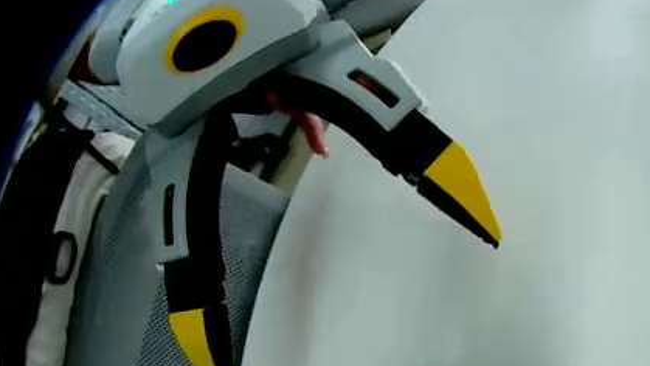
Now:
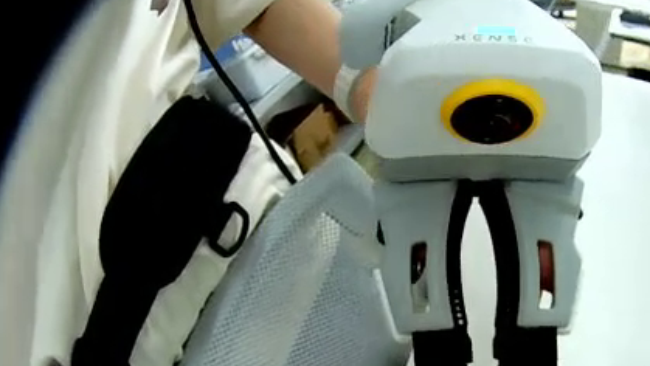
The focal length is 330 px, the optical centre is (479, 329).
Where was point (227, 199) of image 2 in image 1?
[56, 230]
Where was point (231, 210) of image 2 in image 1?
[60, 239]
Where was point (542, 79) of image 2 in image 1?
moved
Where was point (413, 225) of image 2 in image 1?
moved
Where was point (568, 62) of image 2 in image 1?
moved
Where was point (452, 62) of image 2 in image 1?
moved
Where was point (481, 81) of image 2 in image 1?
moved
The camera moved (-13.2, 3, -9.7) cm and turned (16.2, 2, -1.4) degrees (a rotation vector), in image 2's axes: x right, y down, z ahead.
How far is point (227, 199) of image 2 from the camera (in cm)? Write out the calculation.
Same point in image 1: (56, 230)
Lens distortion: too large to triangulate
Depth by eye ≈ 17.1 cm
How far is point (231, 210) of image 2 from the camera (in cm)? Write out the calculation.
Same point in image 1: (60, 239)
Lens distortion: too large to triangulate
Depth by eye ≈ 17.0 cm
